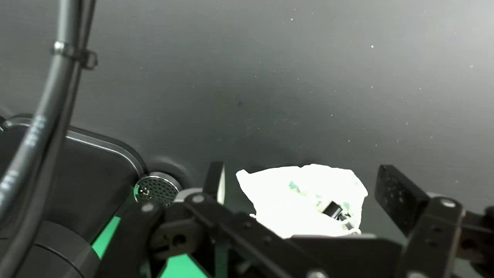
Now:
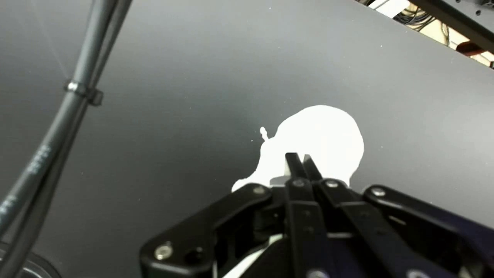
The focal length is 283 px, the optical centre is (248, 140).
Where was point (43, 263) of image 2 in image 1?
[125, 148]
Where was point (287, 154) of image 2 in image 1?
moved
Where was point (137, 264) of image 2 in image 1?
on the gripper
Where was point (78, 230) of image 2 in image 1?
[148, 119]
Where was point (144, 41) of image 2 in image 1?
out of view
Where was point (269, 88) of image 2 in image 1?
out of view
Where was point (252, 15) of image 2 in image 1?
out of view
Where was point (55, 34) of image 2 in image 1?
out of view
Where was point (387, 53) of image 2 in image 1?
out of view
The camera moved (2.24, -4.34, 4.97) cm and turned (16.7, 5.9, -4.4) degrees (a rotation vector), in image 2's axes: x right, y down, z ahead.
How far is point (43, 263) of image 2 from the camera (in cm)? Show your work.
Match in image 1: (125, 148)
Lens distortion: small
With the camera's turn undone = (125, 148) rotated by (-16.7, -5.9, 4.4) degrees = (78, 225)
Shift in y = 225 − 263 = -38 px
Pixels from centre = 225 − 140 = 85 px
Depth = (focal length × move down − pixels from centre × move ahead) / shift = (283 × (-4.34) − 85 × 4.97) / (-38) = (-1228.22 − 422.45) / (-38) = -1650.67 / (-38) = 43.4 cm
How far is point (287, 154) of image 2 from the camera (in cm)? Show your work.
Match in image 1: it moved, so can't triangulate
Depth by eye ≈ 16.4 cm
